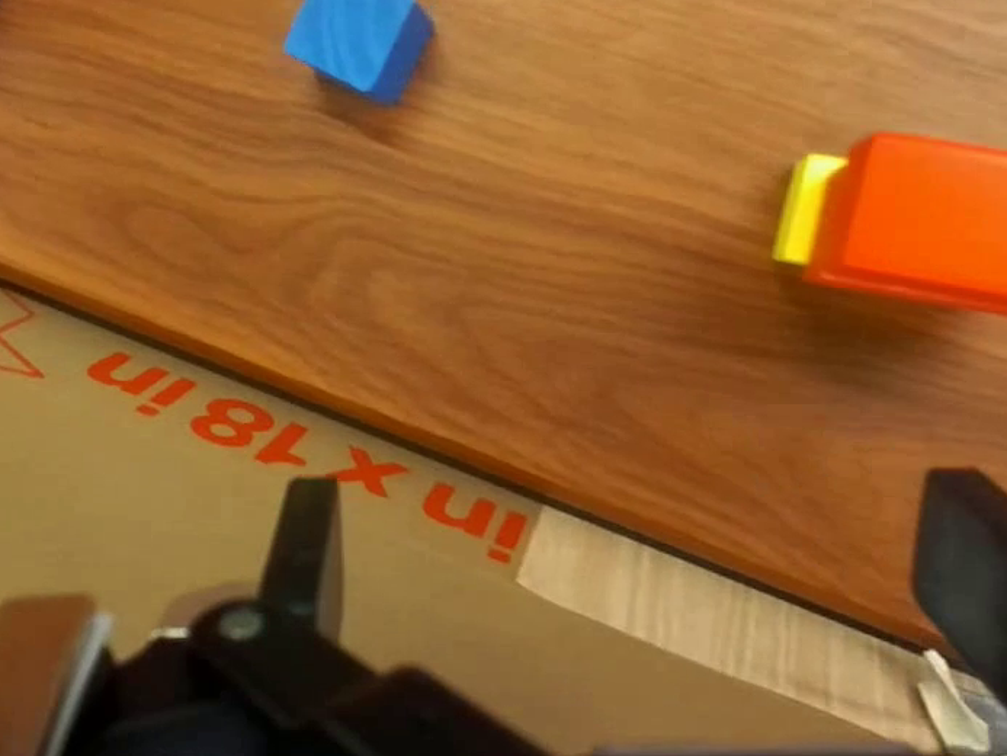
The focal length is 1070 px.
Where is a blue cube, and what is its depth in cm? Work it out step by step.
Location: (359, 34)
Edge pixels: (304, 4), (418, 61)
Span in the image = √((418 - 304)² + (61 - 4)²) = 127 px
Actual span ≈ 3.6 cm
Depth = focal length × actual span / span in the image = 1070 × 3.6 / 127 = 30.3 cm
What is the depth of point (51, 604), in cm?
11.3
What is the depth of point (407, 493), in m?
0.34
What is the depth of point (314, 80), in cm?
33.6
